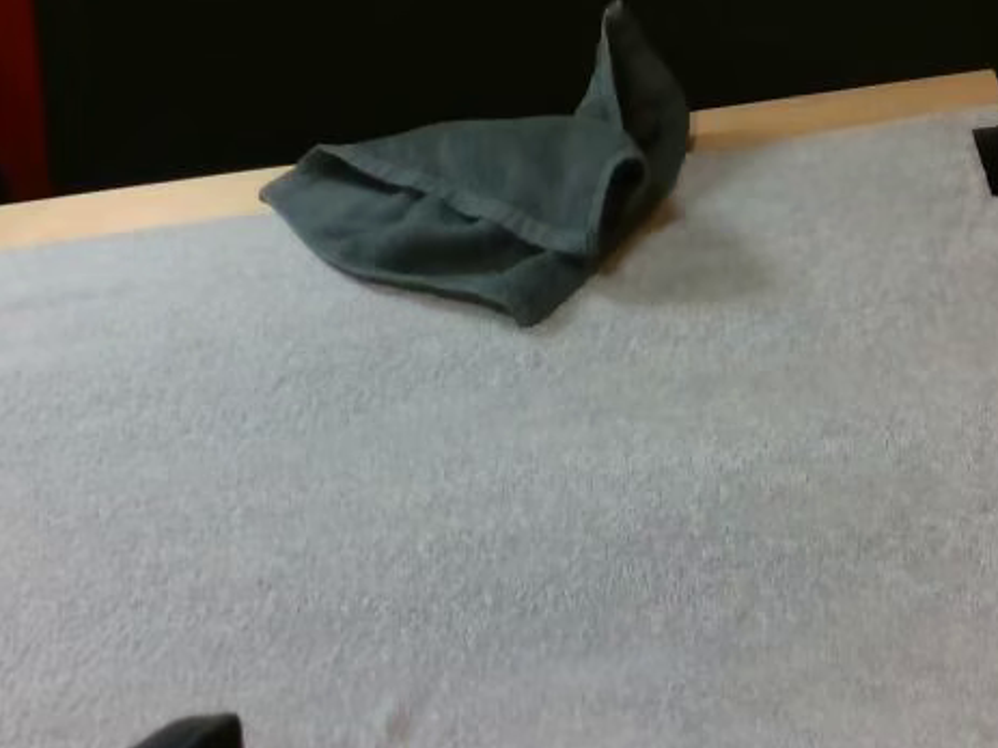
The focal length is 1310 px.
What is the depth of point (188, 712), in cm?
51.8
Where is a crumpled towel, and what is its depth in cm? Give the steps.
Pixel: (492, 197)
Edges: (344, 275), (687, 106)
Size in pixels = sqrt((687 - 344)^2 + (275 - 106)^2) = 382 px
True size: about 21.6 cm
Distance = focal length * true size / size in pixels = 1310 * 21.6 / 382 = 74.1 cm
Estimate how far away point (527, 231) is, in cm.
67.3
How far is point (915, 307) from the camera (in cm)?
62.4
